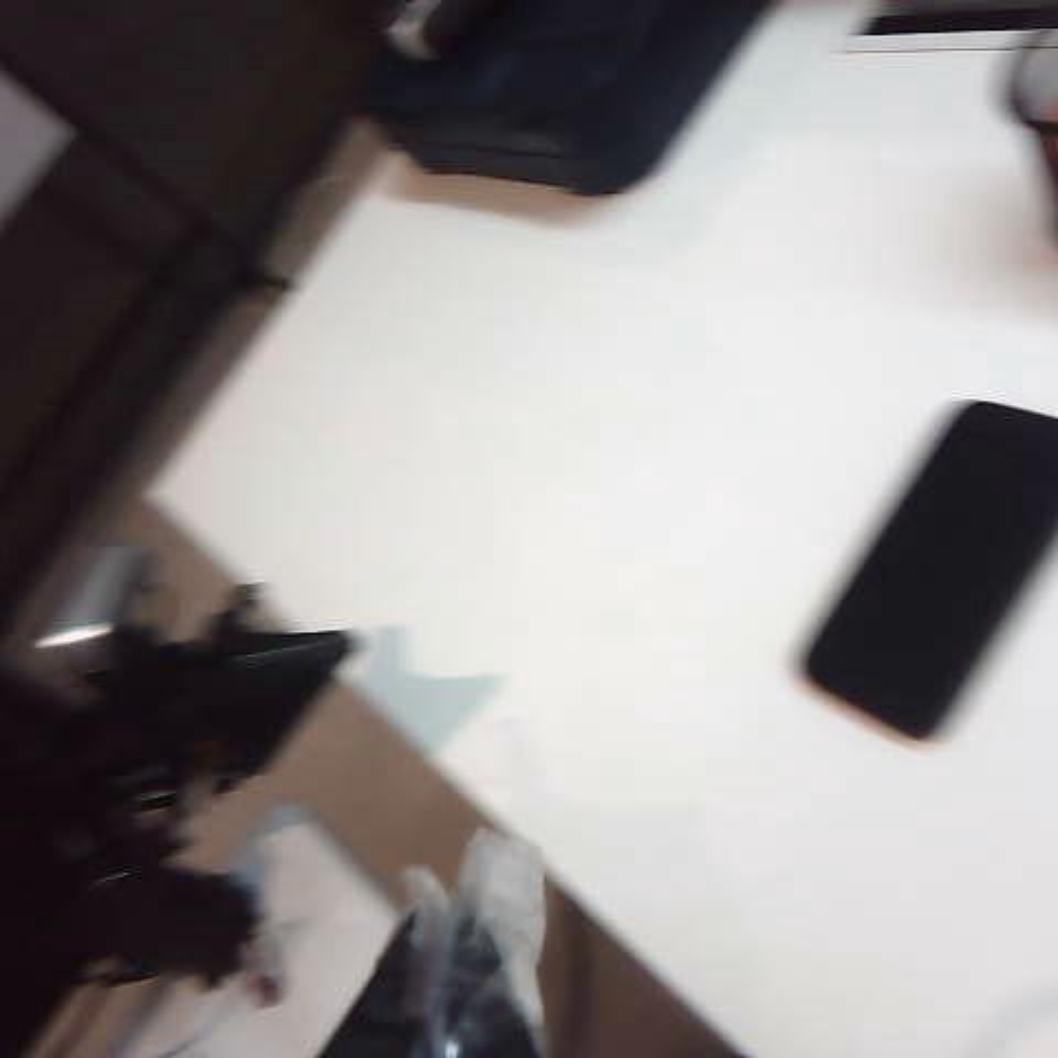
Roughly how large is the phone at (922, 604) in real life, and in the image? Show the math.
Real span ≈ 16.2 cm
Opposite edges: (860, 708), (1037, 416)
Span in pixels = √((1037 - 860)² + (708 - 416)²) = 341 px
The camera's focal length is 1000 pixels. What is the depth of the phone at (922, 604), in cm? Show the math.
Depth = focal length × real span / span in pixels = 1000 × 16.2 / 341 = 47.5 cm
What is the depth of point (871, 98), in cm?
66.2
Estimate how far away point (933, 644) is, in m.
0.456
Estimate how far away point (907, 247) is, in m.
0.586
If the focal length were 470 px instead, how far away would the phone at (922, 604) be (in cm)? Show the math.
Depth = focal length × real span / span in pixels = 470 × 16.2 / 341 = 22.3 cm
